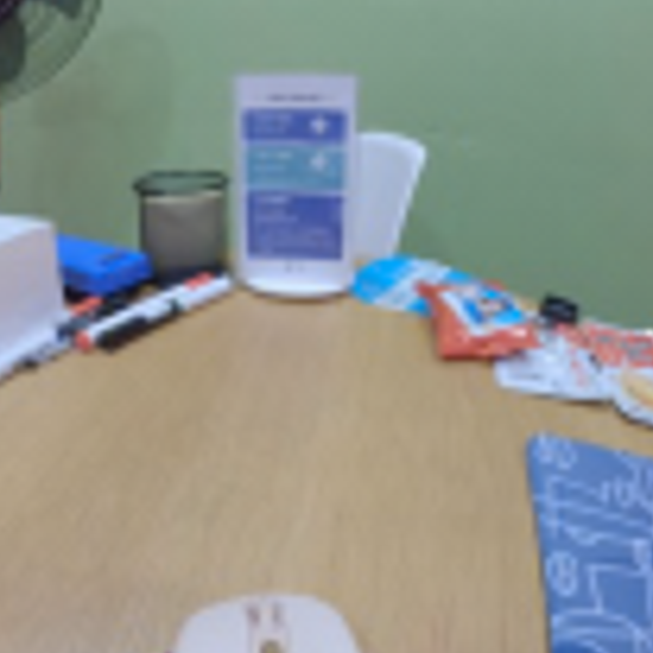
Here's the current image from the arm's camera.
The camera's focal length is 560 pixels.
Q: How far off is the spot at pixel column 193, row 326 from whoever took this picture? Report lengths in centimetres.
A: Depth: 43.9 cm.
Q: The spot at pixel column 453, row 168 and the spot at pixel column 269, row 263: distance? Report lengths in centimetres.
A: Roughly 83.8 cm.
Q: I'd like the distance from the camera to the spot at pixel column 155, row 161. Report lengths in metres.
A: About 1.284 m.
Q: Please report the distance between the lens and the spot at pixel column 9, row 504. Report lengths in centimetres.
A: It's about 24.6 cm away.
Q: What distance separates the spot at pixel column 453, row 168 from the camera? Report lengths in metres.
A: Somewhere near 1.200 m.
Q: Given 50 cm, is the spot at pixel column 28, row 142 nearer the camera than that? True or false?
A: False.
